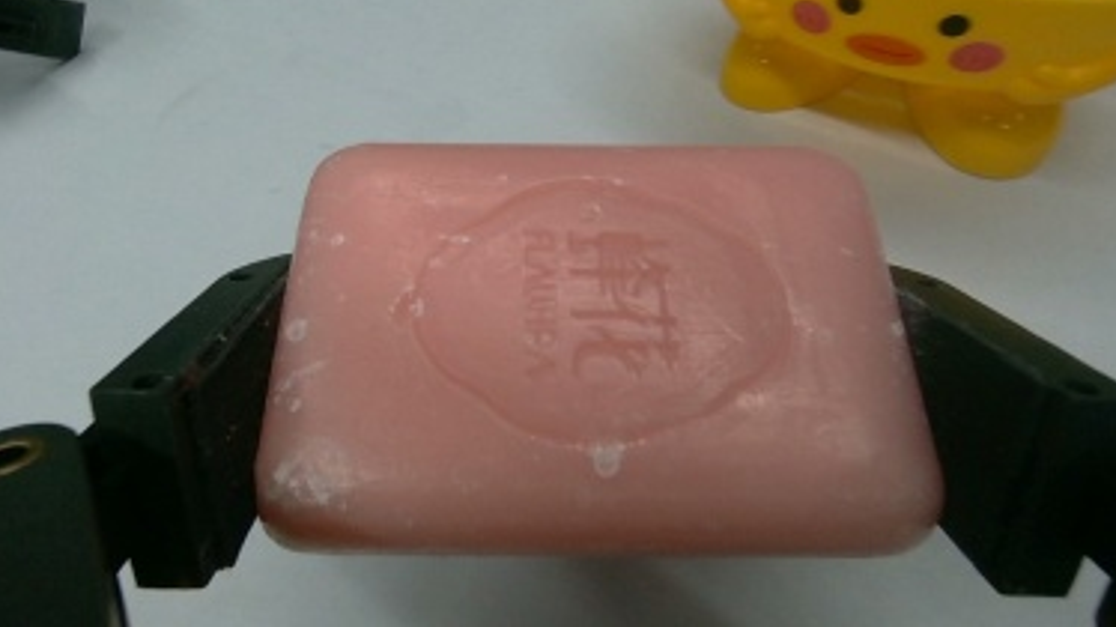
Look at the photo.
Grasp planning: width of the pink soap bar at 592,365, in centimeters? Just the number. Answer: 4.8
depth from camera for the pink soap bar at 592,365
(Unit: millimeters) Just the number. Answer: 70
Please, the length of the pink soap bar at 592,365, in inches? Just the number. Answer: 2.8
